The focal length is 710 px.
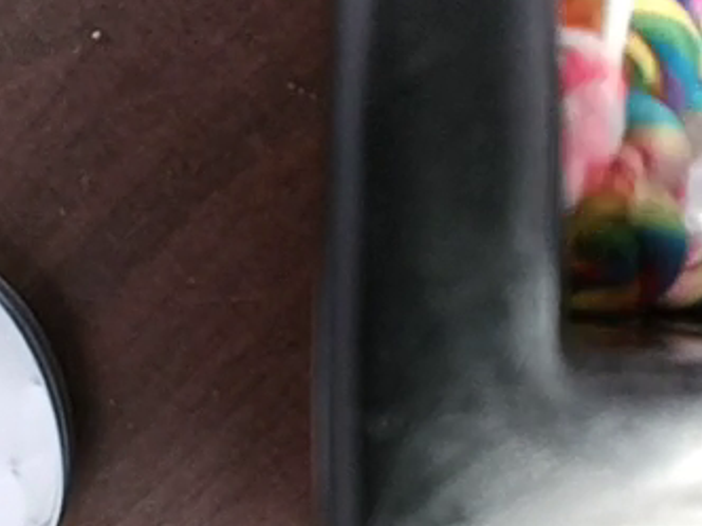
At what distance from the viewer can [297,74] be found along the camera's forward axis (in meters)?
0.14

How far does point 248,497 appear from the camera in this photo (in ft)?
0.49

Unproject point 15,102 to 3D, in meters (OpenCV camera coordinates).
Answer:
(-0.071, -0.036, 0.138)

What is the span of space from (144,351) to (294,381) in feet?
0.11

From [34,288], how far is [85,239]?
16mm

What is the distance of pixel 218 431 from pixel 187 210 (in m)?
0.05

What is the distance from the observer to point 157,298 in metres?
0.14

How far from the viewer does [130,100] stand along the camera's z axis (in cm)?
13.9

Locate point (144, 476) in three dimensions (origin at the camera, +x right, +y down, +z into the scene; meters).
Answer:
(-0.046, 0.046, 0.147)

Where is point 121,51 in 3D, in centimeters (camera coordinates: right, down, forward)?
(-4.7, -4.4, 13.8)

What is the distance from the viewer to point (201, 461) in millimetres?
147

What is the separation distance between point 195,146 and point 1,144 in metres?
0.04

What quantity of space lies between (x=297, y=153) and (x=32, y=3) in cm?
6.7

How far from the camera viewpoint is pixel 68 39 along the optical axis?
0.450 ft

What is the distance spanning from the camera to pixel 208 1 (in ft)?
0.45

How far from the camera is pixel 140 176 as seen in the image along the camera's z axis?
0.14 metres

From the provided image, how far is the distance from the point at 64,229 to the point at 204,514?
0.07 m

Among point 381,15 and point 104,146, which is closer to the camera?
point 381,15

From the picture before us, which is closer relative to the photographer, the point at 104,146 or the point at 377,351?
the point at 377,351

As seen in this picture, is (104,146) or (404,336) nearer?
(404,336)

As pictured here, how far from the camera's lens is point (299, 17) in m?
0.14
